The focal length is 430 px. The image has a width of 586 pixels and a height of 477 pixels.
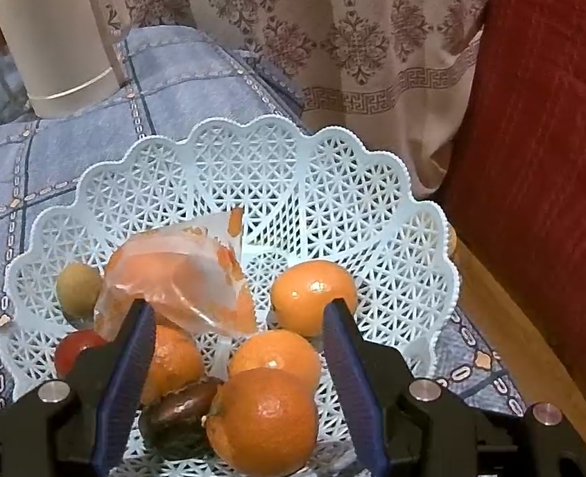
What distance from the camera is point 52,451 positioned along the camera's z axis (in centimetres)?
6.0

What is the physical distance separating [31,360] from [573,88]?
93.6cm

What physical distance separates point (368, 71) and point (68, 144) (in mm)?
593

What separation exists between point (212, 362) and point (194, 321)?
22 millimetres

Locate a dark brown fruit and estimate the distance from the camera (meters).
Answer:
(182, 415), 0.142 meters

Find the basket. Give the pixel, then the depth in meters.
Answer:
(310,179), 0.254 meters

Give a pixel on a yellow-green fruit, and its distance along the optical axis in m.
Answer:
(78, 290), 0.194 m

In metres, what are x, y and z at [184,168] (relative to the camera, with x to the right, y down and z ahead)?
(-0.068, -0.044, 0.261)

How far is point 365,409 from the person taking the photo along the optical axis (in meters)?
0.083

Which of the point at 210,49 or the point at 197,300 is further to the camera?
the point at 210,49

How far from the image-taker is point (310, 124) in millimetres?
870

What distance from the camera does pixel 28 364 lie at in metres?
0.161

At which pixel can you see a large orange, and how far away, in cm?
[265, 419], 12.2 cm

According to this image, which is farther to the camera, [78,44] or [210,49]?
[210,49]

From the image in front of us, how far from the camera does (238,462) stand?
0.121 meters

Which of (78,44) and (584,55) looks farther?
(584,55)

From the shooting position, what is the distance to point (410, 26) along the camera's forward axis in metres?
0.777

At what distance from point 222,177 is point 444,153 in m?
0.917

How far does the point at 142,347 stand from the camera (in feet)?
0.348

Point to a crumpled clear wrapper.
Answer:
[185, 276]

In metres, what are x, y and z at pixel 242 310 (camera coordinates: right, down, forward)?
(-0.022, 0.032, 0.186)

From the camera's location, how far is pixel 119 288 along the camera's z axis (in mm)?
182
